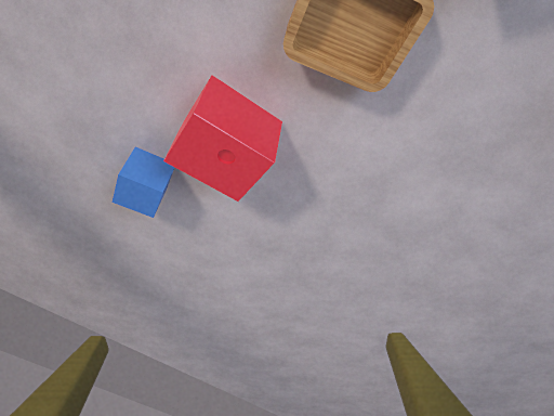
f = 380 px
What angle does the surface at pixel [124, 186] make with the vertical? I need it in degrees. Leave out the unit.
90
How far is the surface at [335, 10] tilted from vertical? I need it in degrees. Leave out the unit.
90
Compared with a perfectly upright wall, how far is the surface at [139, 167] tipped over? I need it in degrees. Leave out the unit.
0
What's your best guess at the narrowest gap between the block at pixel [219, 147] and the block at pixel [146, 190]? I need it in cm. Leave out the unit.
5.5
